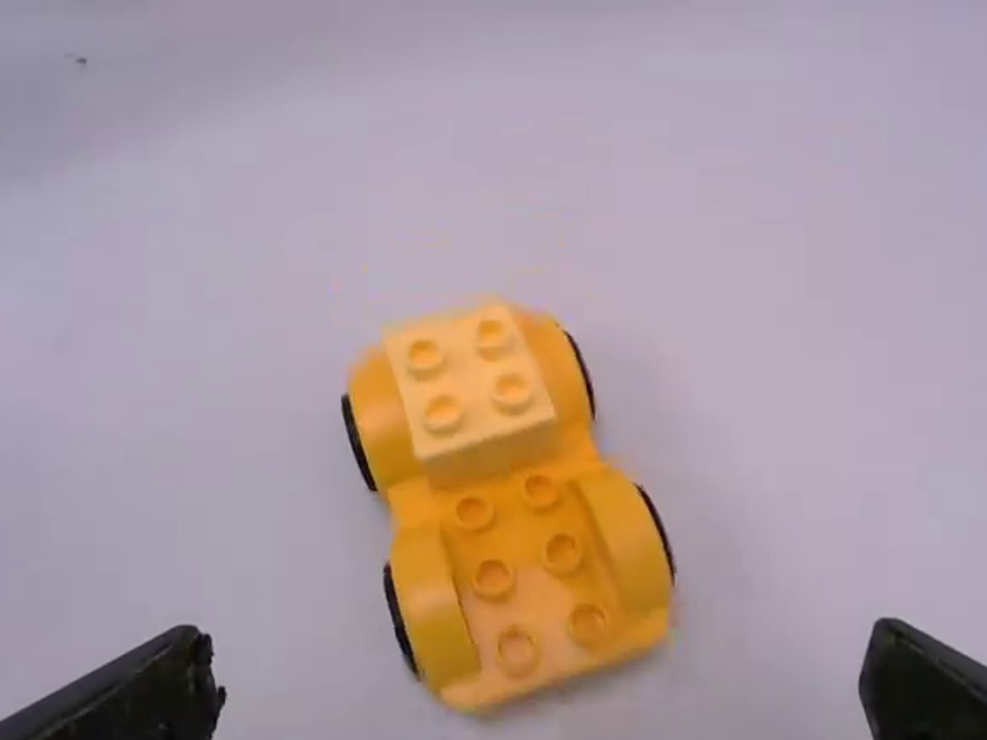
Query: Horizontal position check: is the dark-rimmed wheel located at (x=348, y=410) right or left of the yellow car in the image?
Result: Left
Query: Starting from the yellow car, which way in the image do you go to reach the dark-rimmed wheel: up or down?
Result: Up
